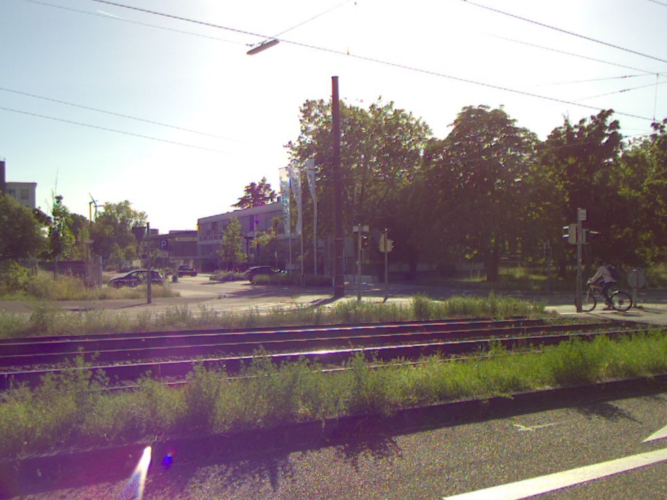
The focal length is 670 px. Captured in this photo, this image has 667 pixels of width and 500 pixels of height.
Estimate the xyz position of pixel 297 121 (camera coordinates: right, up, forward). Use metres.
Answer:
(-3.82, 12.65, 68.37)

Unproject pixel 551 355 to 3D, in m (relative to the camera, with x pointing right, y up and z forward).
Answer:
(2.47, -1.18, 8.16)

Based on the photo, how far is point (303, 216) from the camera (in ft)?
210

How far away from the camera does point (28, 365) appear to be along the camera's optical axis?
27.3 feet

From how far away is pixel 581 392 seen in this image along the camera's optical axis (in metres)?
7.91

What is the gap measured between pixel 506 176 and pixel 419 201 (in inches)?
240

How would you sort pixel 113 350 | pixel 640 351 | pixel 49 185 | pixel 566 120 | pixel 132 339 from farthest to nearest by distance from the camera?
pixel 566 120 → pixel 49 185 → pixel 132 339 → pixel 113 350 → pixel 640 351

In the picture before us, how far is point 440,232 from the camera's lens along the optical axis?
4942cm

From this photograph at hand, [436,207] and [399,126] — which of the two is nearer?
[436,207]

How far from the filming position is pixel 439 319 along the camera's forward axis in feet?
55.1

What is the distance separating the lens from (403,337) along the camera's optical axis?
42.0 ft

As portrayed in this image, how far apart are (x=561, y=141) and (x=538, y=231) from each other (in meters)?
6.01

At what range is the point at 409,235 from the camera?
51.2 m

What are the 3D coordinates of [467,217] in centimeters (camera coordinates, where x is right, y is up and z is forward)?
(879, 213, 4643)

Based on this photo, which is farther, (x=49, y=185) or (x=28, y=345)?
(x=49, y=185)

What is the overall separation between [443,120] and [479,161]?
5.41 m

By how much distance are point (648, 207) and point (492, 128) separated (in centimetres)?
1513

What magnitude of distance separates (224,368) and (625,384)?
4958mm

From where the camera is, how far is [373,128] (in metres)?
63.7

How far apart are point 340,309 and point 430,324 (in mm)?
2137

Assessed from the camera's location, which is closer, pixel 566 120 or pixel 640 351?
pixel 640 351

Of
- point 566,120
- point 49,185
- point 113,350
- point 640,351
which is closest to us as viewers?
point 640,351

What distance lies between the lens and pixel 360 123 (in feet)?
209
